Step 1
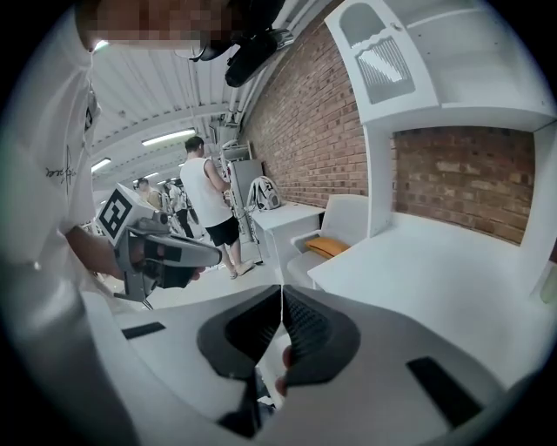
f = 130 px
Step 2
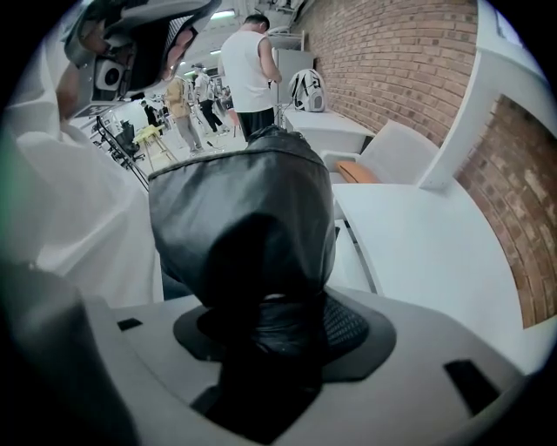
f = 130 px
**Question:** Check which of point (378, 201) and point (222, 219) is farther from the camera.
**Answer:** point (378, 201)

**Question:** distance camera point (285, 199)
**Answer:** 6.7 cm

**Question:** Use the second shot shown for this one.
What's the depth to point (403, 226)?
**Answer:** 22.9 cm

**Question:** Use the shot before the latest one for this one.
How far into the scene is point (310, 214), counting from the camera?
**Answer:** 109.7 cm

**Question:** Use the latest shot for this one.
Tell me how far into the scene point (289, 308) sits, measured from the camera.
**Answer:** 7.9 cm

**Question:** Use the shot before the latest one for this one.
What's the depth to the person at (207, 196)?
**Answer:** 117.8 cm

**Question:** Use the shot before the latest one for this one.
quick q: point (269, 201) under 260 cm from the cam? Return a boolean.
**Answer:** true

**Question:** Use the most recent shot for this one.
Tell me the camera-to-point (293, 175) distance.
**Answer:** 6.9 cm

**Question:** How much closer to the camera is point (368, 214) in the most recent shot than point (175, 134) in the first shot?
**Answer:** 194.6 cm

